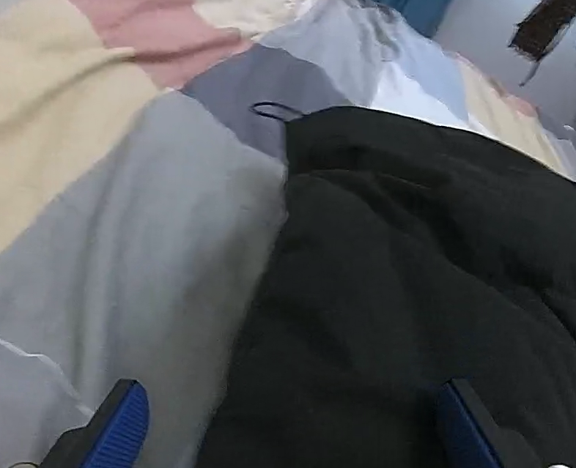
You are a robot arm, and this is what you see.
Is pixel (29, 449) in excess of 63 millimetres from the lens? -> yes
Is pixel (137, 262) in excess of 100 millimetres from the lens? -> yes
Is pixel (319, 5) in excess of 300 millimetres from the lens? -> yes
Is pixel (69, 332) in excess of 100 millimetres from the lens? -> yes
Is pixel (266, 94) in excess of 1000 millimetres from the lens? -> no
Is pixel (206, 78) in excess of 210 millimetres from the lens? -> yes
